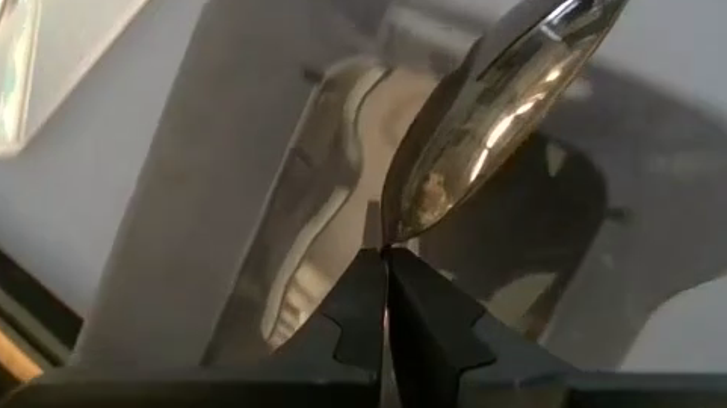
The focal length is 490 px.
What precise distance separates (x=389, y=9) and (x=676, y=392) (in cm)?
18.1

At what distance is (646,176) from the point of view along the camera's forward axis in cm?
18.0

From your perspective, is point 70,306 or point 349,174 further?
point 70,306

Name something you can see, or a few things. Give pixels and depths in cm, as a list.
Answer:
- spoon (513, 88): 9.6 cm

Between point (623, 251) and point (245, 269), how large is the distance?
0.496 feet

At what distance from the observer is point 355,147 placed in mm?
200

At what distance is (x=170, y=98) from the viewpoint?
21.7cm

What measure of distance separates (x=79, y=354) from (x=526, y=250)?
20.7cm

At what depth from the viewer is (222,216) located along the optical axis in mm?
217

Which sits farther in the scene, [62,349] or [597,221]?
[62,349]

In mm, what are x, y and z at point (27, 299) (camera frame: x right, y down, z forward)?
(-166, 47, 232)

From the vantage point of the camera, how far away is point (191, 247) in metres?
0.221

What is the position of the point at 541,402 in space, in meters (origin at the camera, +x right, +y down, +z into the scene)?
(0.015, 0.016, 0.042)

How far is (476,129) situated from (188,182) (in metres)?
0.158

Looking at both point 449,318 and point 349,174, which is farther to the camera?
point 349,174

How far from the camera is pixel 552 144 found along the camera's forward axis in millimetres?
185

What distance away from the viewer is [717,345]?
0.596 feet

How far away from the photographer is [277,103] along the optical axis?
8.10 inches
